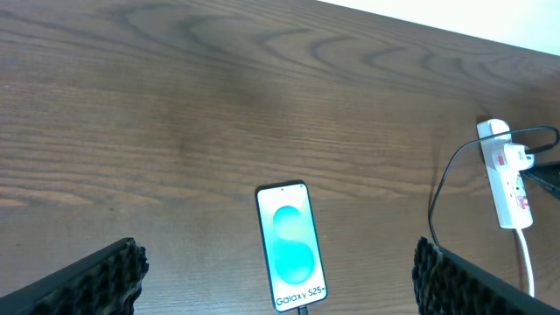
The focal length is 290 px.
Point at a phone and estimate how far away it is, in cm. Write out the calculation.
Location: (292, 253)
Edge pixels: (264, 250), (317, 241)
Apparent span = √((317 − 264)² + (250 − 241)²) = 54 px
Actual span ≈ 7.4 cm
Distance = focal length × actual span ÷ apparent span = 290 × 7.4 ÷ 54 = 39.7 cm
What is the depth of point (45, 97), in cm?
33.0
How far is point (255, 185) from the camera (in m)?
0.39
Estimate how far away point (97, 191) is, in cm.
32.5
